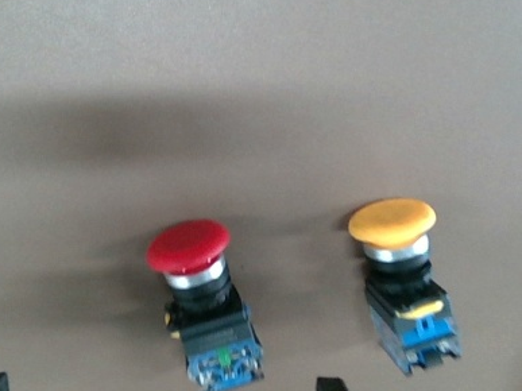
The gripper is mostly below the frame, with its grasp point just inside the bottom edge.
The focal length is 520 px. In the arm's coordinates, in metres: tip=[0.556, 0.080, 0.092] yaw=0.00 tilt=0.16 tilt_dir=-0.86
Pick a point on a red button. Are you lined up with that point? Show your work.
Red button: at (201, 297)
Going straight down, the gripper lands at: (156, 275)
Error right in the image ≈ 0.019 m
Error up in the image ≈ -0.002 m
Image right, in the arm's axes = (cos(yaw), sin(yaw)) = (cos(0.00), sin(0.00)) = (1.000, 0.000)
Image up, in the arm's axes = (-sin(yaw), cos(yaw)) = (0.000, 1.000)
Move = error right × image right + error up × image up = 0.019 × (1.000, 0.000) + (-0.002) × (0.000, 1.000) = (0.019, -0.002) m
Goal = tip + move = (0.556, 0.080) + (0.019, -0.002) = (0.575, 0.078) m
Distance to move = √(0.019² + (-0.002)²) = 0.019 m
Lined up (within 0.02 m)? 0.019 < 0.02, so yes
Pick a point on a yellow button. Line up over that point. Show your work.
Yellow button: at (401, 283)
Going straight down, the gripper lands at: (156, 275)
Error right in the image ≈ 0.113 m
Error up in the image ≈ -0.001 m
Image right, in the arm's axes = (cos(yaw), sin(yaw)) = (cos(0.00), sin(0.00)) = (1.000, 0.000)
Image up, in the arm's axes = (-sin(yaw), cos(yaw)) = (0.000, 1.000)
Move = error right × image right + error up × image up = 0.113 × (1.000, 0.000) + (-0.001) × (0.000, 1.000) = (0.113, -0.001) m
Goal = tip + move = (0.556, 0.080) + (0.113, -0.001) = (0.669, 0.079) m
Distance to move = √(0.113² + (-0.001)²) = 0.113 m
Lined up before moving (within 0.02 m)? 0.113 ≥ 0.02, so no
